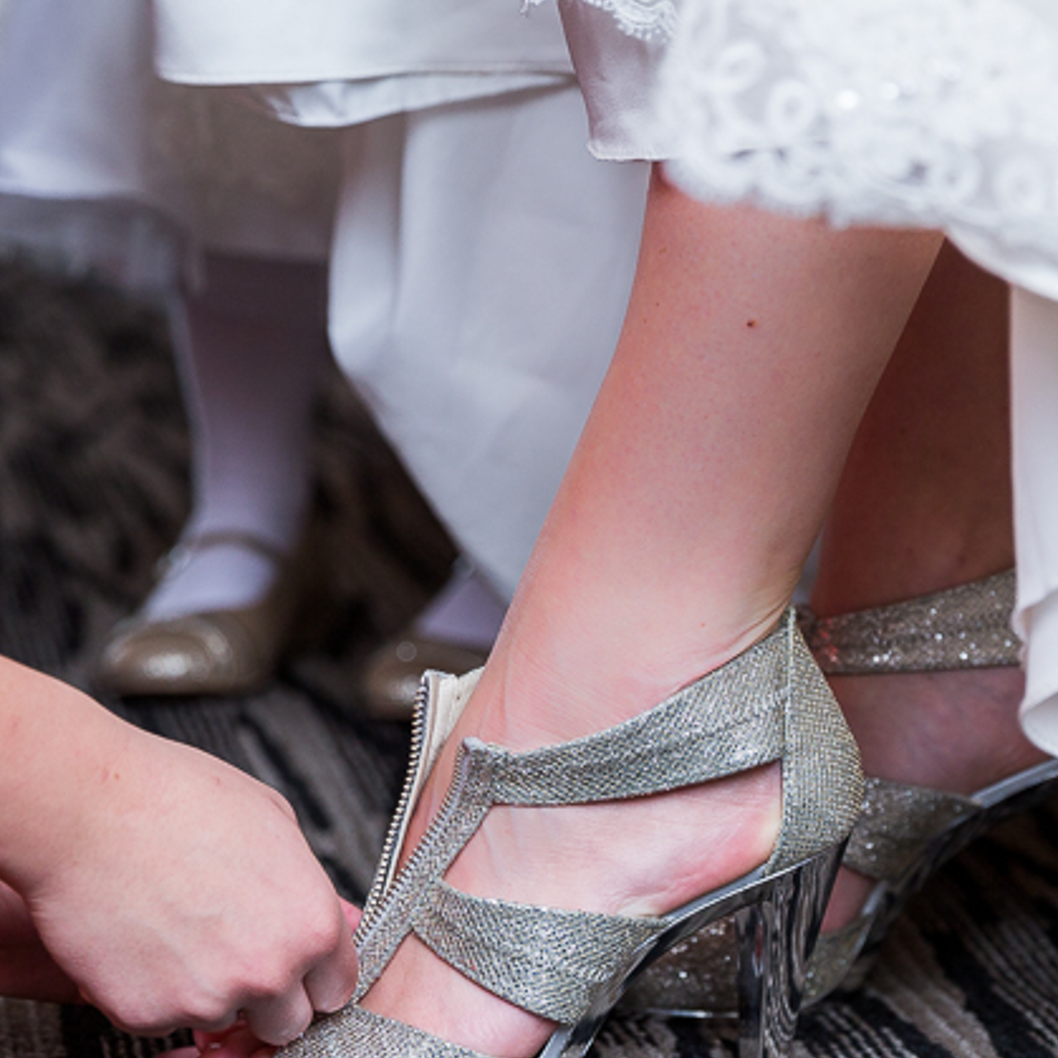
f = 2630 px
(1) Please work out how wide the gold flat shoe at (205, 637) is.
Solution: approx. 2.9 inches
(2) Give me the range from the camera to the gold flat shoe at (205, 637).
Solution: approx. 48.9 inches
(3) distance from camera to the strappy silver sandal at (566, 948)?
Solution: approx. 30.8 inches
